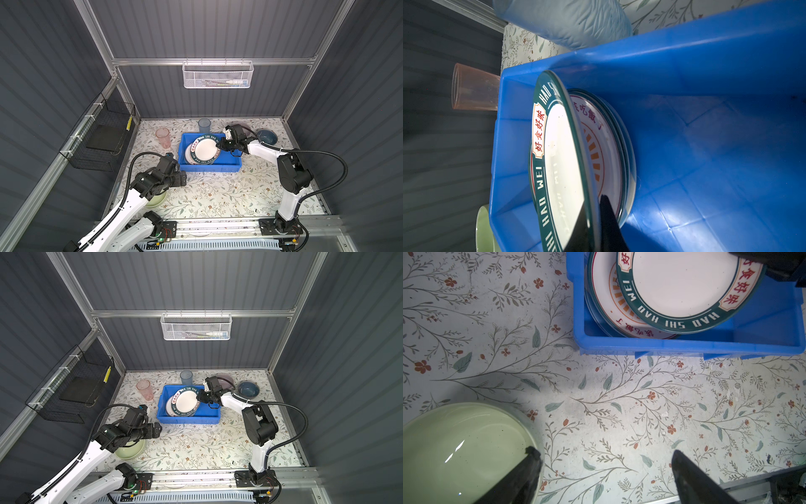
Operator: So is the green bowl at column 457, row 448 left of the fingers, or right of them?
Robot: Left.
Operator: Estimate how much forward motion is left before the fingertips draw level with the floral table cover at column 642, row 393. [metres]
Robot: About 0.17 metres.
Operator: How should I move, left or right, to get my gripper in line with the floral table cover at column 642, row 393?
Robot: Right.
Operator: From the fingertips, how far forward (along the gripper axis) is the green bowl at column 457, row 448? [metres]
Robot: About 0.08 metres.
